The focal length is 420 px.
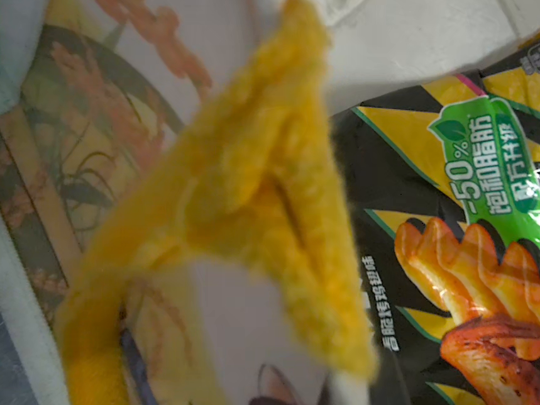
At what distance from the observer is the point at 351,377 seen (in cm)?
7.4

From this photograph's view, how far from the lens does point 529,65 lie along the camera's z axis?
142 mm

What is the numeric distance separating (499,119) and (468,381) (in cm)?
10.4

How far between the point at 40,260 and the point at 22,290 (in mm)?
16

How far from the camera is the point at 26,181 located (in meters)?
0.225

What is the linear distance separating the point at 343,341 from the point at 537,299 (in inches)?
5.40

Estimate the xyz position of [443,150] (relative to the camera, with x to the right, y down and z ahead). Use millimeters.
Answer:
(75, -20, 171)

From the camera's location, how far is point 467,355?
0.575ft

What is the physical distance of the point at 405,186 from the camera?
0.587ft

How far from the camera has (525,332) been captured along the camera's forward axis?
0.167 metres

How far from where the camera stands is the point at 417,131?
17.2 centimetres

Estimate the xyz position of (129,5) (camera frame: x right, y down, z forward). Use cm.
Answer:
(-3.0, -4.0, 9.4)

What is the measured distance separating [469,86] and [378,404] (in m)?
0.128

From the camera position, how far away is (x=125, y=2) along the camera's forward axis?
3.74 inches

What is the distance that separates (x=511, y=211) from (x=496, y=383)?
2.64 inches

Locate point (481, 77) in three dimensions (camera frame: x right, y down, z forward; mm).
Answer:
(87, -48, 158)

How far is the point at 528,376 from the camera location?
169 mm
